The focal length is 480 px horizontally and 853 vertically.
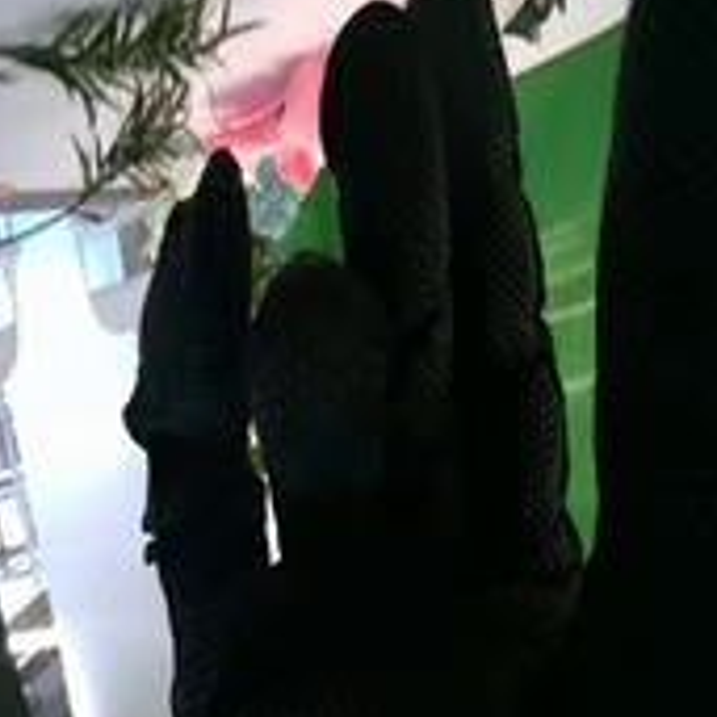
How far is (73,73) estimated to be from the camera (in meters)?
0.124

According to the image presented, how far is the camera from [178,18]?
13.1 cm

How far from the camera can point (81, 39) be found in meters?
0.129

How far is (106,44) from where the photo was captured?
0.419 feet

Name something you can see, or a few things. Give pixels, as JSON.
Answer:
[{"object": "needle-leaved sprig", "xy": [136, 77]}]

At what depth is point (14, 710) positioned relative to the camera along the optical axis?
2.814ft

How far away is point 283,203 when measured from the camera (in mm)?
330

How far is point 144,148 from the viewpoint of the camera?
15.1cm
